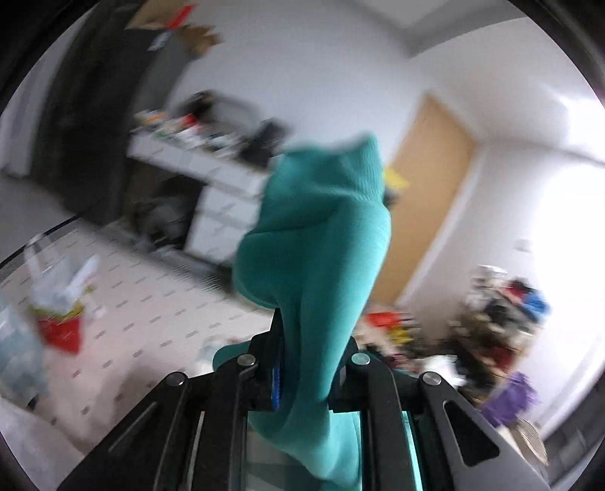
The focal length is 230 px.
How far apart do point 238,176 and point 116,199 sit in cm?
87.8

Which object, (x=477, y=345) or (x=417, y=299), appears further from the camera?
(x=417, y=299)

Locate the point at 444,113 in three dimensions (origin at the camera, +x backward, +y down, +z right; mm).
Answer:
(-1547, -1335, 1298)

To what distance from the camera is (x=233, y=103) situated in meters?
1.262

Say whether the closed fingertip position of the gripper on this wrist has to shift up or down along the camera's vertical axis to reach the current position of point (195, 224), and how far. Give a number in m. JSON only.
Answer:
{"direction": "up", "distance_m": 0.222}

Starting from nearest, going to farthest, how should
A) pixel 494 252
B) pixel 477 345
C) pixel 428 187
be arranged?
pixel 477 345, pixel 494 252, pixel 428 187

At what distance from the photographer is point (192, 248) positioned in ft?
4.104

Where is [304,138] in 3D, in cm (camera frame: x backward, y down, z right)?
(-150.7, -84.6, 1.1)

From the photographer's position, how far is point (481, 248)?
1541 millimetres

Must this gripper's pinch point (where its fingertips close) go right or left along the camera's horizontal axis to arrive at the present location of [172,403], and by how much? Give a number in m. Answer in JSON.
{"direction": "left", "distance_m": 0.040}

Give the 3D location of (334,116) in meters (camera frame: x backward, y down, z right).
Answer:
(-1.468, -1.028, 0.224)

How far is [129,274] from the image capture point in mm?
902

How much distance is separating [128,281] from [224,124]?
1.077 meters

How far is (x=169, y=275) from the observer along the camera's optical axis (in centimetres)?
107.4

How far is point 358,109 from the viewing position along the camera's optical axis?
146.6 centimetres

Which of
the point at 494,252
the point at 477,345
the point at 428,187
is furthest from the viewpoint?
the point at 428,187

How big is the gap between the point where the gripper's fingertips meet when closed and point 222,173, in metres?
1.170

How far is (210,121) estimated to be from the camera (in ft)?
4.170

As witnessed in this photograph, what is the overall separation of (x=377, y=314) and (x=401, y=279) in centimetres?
59.1

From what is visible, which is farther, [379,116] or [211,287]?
[379,116]

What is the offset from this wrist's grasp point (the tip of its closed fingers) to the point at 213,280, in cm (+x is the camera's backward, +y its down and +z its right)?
(-111.4, 9.6, -50.5)

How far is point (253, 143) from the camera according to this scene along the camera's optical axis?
114.2cm

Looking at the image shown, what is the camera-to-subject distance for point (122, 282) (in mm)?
832

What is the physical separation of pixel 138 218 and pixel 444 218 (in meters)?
2.531

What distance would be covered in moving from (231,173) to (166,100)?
926 millimetres

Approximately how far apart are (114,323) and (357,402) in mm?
949

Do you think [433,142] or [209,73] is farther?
[433,142]
